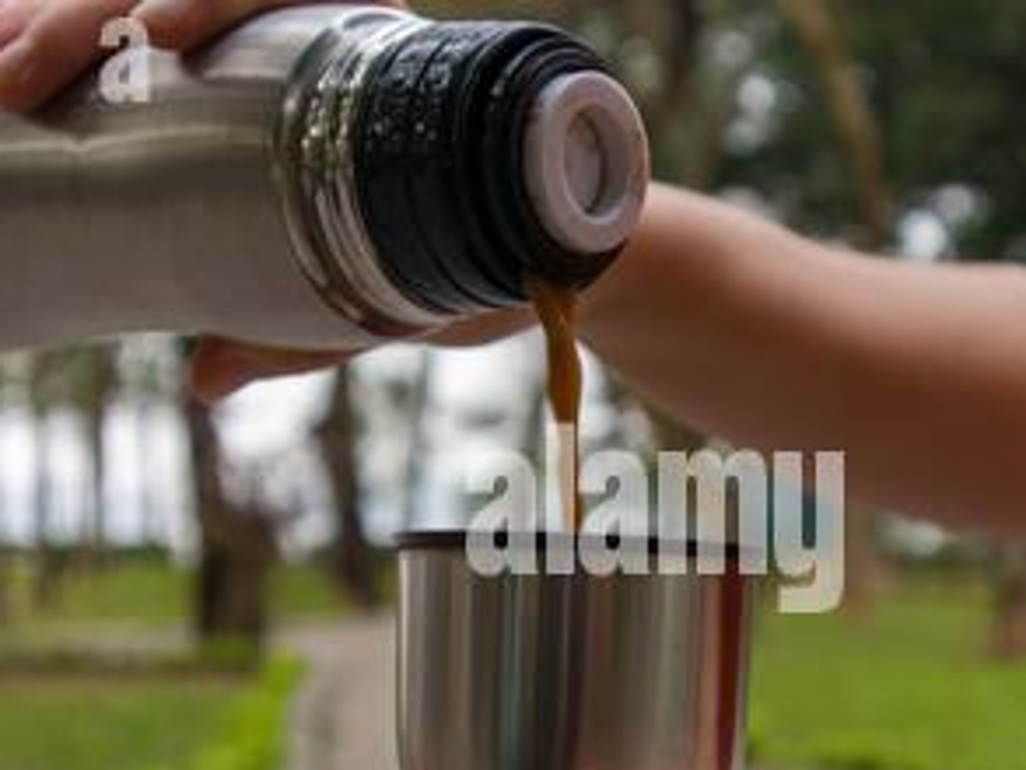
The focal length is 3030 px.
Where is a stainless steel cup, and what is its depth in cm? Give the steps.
Location: (569, 698)
Opposite edges: (397, 673), (744, 722)
Apparent size = √((744 - 397)² + (722 - 673)²) = 350 px
Physical size ≈ 7.1 cm
Distance = focal length · physical size / apparent size = 3030 · 7.1 / 350 = 61.5 cm
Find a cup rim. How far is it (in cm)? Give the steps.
Location: (572, 544)
Opposite edges: (393, 537), (758, 554)
Apparent size = √((758 - 393)² + (554 - 537)²) = 365 px
Physical size ≈ 7.4 cm
Distance = focal length · physical size / apparent size = 3030 · 7.4 / 365 = 61.4 cm
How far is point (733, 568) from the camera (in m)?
0.620
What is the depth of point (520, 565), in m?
0.601
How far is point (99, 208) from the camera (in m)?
0.645
